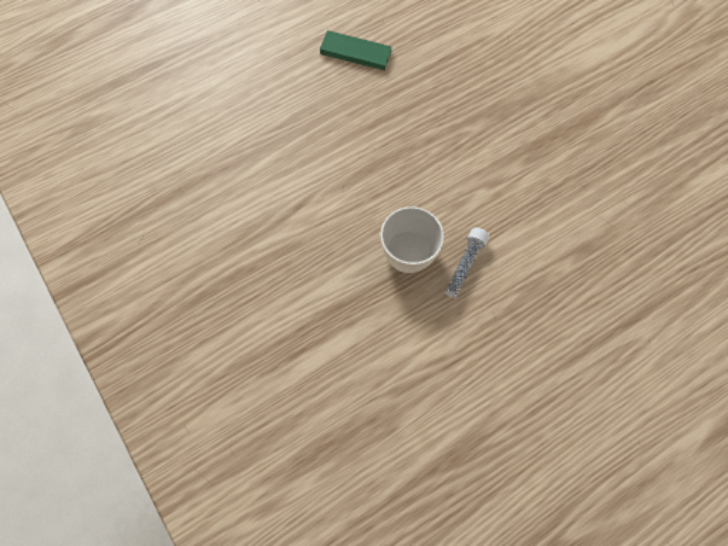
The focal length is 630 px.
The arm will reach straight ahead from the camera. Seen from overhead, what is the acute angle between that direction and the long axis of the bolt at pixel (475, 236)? 26°.
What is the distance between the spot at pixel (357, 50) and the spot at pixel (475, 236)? 21.1cm.
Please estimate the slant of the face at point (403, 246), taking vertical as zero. 90°.
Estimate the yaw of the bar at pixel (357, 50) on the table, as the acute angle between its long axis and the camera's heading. 74°.
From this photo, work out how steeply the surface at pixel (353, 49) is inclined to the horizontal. 2°.
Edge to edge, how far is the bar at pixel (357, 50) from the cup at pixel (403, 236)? 15.9cm.
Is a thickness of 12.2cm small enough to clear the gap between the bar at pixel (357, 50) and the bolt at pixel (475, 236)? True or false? True.
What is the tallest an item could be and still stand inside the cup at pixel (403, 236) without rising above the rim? 3.1cm.
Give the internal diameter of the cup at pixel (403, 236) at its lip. 4.5cm.
